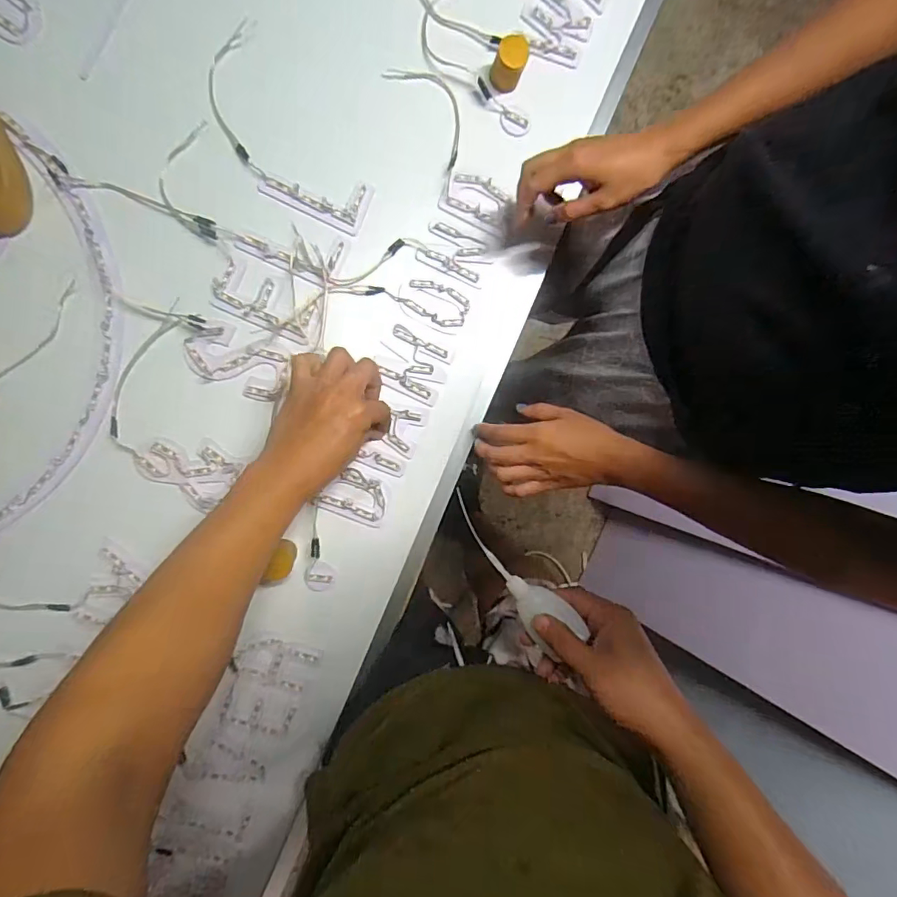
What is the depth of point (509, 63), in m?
0.532
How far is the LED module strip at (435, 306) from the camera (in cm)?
56.3
